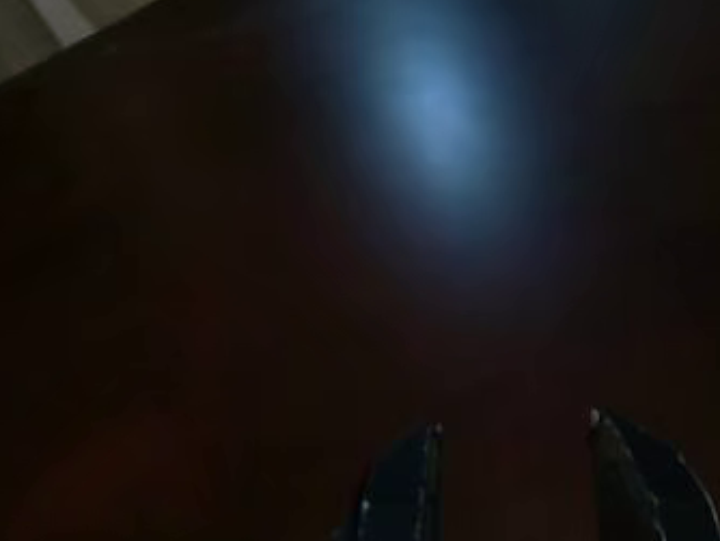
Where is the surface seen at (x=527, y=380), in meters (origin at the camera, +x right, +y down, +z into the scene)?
(0.042, 0.028, 0.217)

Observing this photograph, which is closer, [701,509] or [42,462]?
[701,509]

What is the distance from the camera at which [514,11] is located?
35.0 centimetres

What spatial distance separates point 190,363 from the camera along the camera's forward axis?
0.27 metres

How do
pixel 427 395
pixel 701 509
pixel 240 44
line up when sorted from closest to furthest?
1. pixel 701 509
2. pixel 427 395
3. pixel 240 44

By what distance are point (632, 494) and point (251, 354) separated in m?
0.18

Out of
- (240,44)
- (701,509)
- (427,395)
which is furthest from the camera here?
(240,44)

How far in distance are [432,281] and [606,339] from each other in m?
0.06

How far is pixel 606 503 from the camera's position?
0.316 feet

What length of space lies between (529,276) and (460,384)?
0.130ft

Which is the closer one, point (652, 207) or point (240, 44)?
point (652, 207)

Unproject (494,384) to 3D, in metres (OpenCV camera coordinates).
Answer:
(0.034, 0.029, 0.220)

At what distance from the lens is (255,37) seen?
40.9 centimetres

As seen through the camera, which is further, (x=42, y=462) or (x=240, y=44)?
(x=240, y=44)

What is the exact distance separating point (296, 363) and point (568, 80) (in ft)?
0.45

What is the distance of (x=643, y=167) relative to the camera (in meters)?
0.26

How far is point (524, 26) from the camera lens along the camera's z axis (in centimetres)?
33.9

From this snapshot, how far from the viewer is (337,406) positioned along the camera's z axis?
9.22 inches

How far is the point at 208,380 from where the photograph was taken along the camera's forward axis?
259 mm

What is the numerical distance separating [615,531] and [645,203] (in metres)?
0.17

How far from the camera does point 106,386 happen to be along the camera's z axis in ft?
0.89

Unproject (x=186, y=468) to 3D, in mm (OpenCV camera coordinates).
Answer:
(-46, 53, 237)

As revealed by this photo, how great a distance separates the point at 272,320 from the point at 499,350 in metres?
0.07
